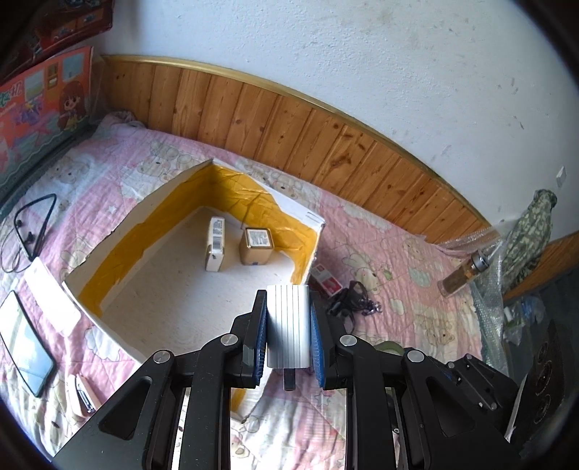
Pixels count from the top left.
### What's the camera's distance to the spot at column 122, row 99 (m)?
Approximately 0.449m.

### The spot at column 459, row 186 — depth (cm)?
It's 56.1cm away.

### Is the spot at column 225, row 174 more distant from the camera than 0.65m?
No.

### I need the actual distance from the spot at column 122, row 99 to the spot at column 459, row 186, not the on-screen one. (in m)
I'd say 1.120m.

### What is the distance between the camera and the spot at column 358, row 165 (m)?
It's 0.578m away.

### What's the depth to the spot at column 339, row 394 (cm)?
29.1cm or so.

